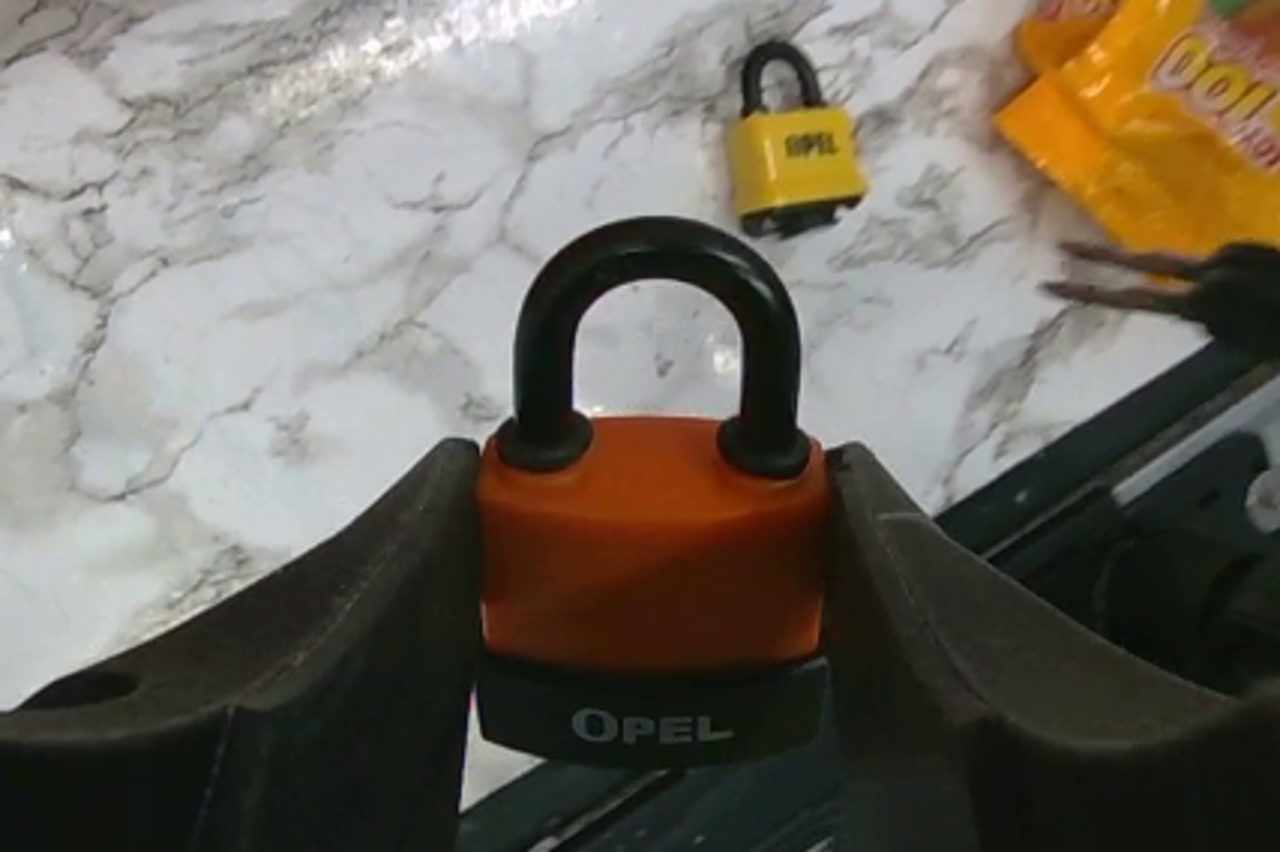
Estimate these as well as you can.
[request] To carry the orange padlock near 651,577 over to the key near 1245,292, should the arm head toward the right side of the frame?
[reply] yes
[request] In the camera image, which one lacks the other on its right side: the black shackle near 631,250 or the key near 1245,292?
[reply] the key
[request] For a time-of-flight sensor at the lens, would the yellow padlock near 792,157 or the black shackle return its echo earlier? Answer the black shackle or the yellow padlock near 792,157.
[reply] the black shackle
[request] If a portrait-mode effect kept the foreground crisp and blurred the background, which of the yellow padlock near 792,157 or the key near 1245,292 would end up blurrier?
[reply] the yellow padlock
